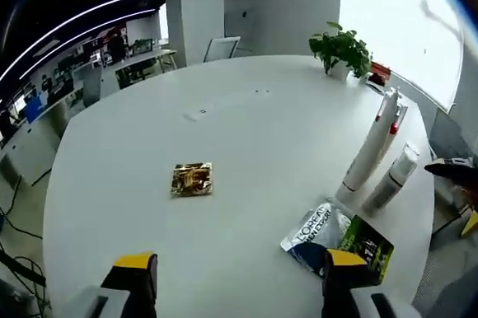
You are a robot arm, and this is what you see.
Depth estimate for the small gold packet seen at (192, 179), please. (Unit: inches) Roughly is fine. Leave out the unit.
Answer: 11
Would a 5 inches slot accommodate the small gold packet seen at (192, 179) widthwise? Write 1 for yes and 0 for no.
Answer: 1
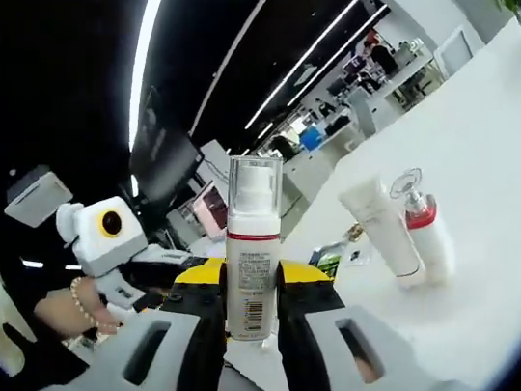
Depth estimate for the pump bottle seen at (253, 249), please. (Unit: inches) Roughly is fine. Leave out the unit.
Answer: 4
Would a 2 inches slot accommodate the pump bottle seen at (253, 249) widthwise? Write 1 for yes and 0 for no.
Answer: 1
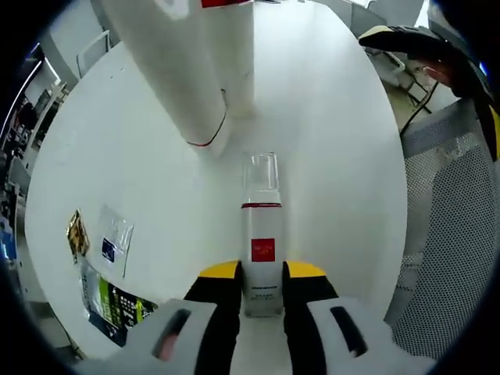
Depth estimate for the white table seen at (125, 155), please. (Unit: inches) Roughly is fine. Leave out the unit.
Answer: 6
